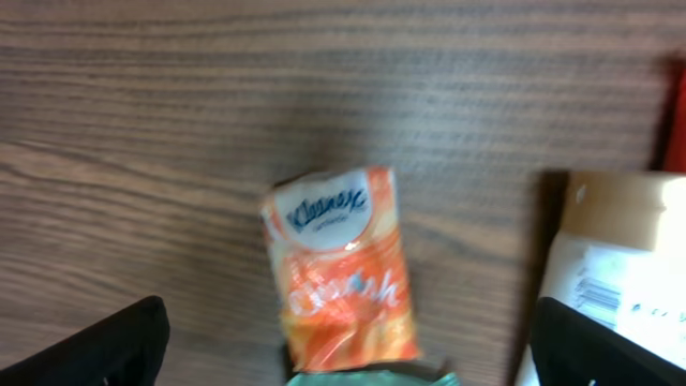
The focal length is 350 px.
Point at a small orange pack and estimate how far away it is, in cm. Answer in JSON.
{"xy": [329, 213], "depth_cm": 12.4}
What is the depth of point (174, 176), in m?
0.153
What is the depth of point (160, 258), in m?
0.157
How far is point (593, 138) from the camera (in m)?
0.148
